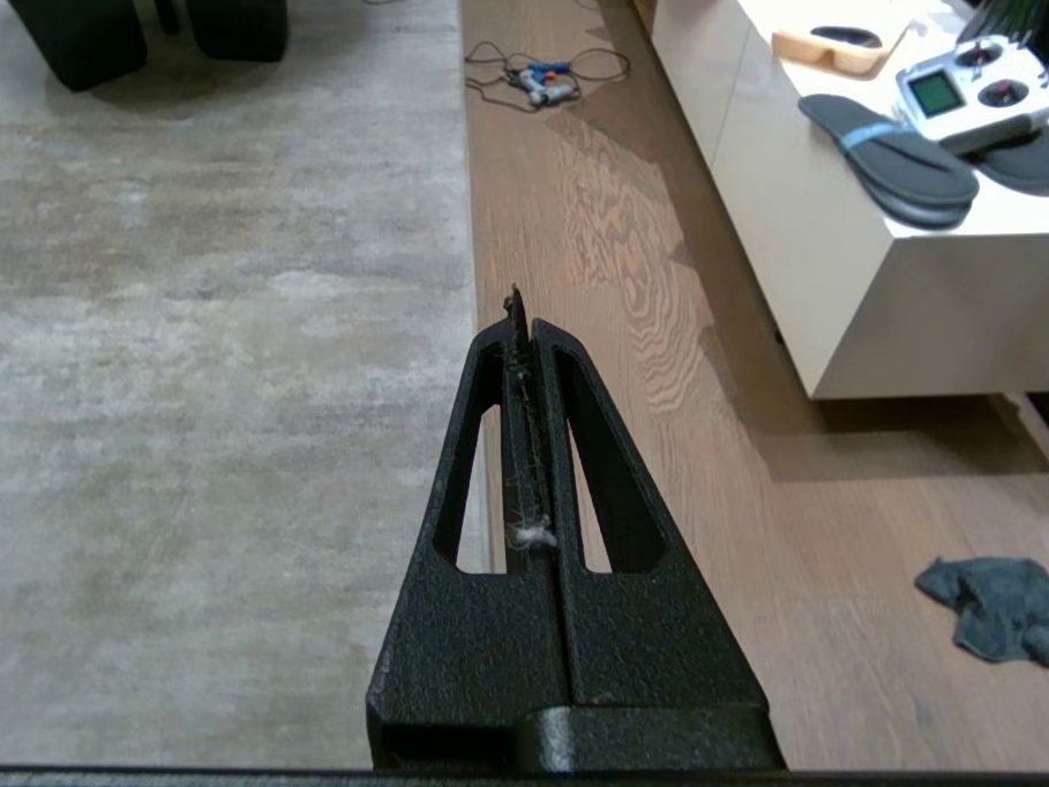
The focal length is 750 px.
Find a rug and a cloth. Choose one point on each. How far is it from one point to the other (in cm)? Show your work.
Rug: at (68, 338), depth ≈ 129.0 cm
Cloth: at (997, 607), depth ≈ 92.3 cm
Offset across the image ≈ 139.1 cm
Depth offset = 129.0 - 92.3 = 36.7 cm
Straight-line distance = √(offset across the image² + depth offset²) = √(139.1² + 36.7²) = 143.9 cm
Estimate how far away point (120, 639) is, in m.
0.951
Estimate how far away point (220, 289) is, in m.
1.374
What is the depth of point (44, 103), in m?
1.809
